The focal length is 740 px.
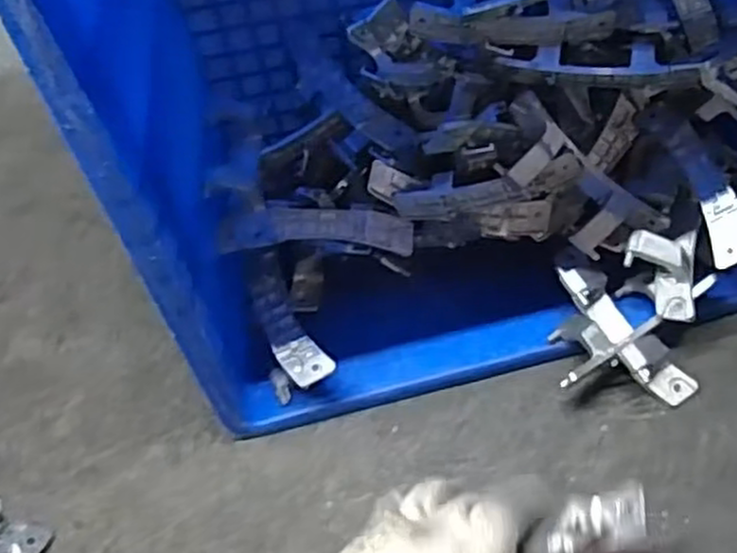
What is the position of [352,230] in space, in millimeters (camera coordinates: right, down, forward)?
(-11, -40, 614)

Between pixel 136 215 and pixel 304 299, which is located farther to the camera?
pixel 304 299

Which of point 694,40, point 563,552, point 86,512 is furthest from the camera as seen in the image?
point 86,512

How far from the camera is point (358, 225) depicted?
61.6 cm

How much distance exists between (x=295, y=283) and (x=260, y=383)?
0.089 metres

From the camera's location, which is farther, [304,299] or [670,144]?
[304,299]

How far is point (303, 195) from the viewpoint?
620 mm

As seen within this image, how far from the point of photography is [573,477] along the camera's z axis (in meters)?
0.547

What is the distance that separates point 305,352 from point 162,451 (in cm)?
14.1

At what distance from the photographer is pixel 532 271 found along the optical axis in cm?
70.2

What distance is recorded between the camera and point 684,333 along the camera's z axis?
1.980 ft

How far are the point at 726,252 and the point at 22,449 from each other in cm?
56.0

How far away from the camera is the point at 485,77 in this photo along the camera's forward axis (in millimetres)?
561

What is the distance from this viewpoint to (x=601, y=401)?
580 millimetres

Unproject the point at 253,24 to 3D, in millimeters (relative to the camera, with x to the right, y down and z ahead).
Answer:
(-103, -229, 662)

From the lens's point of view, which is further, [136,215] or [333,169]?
[333,169]

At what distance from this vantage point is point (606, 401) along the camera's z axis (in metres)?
0.579

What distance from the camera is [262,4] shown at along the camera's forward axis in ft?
2.124

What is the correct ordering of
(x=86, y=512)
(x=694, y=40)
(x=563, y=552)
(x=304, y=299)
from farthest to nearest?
(x=304, y=299)
(x=86, y=512)
(x=694, y=40)
(x=563, y=552)

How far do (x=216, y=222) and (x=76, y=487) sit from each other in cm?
22.0

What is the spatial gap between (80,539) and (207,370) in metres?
0.151

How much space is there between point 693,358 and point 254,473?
13.88 inches

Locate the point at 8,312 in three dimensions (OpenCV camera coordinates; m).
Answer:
(-0.318, 0.025, 0.729)
